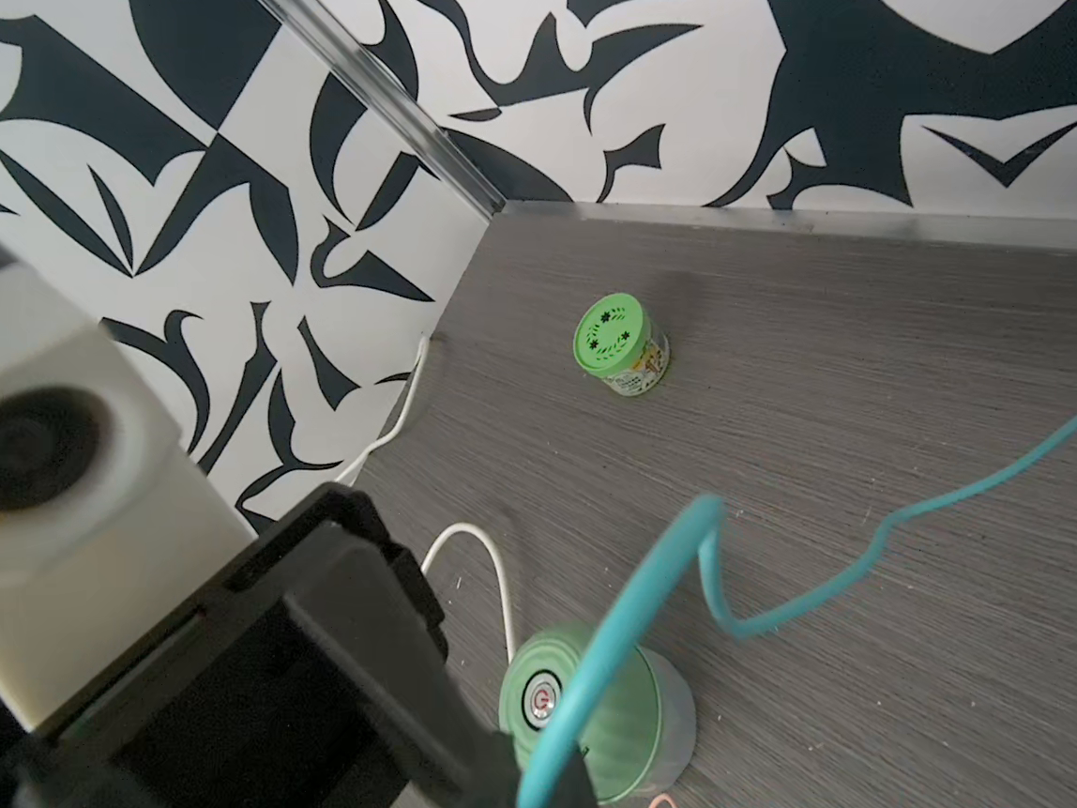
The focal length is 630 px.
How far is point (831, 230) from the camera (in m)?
0.493
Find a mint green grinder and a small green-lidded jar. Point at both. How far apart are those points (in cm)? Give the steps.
Mint green grinder: pixel (637, 741), depth: about 33.5 cm
Small green-lidded jar: pixel (618, 343), depth: about 50.3 cm
Gap across the image: about 21.3 cm
Depth gap = 50.3 - 33.5 = 16.8 cm
Distance = sqrt(gap across the image^2 + depth gap^2) = sqrt(21.3^2 + 16.8^2) = 27.1 cm
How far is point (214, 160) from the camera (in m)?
0.647
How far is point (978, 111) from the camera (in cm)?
37.4
